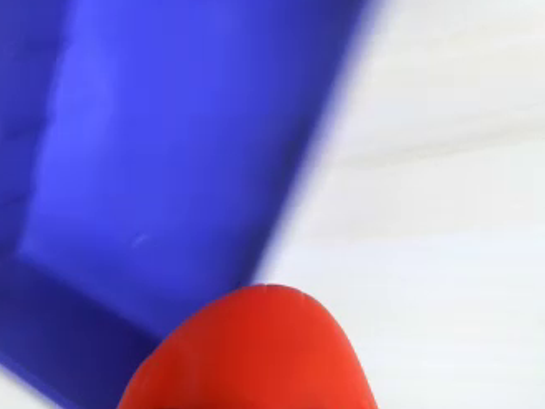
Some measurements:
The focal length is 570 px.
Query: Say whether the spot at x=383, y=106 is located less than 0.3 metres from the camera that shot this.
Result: Yes
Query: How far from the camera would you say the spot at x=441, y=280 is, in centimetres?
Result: 21.6 centimetres
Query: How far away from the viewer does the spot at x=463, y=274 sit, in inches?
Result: 8.4 inches
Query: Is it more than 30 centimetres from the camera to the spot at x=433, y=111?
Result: No
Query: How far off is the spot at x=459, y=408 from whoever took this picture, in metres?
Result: 0.218 metres
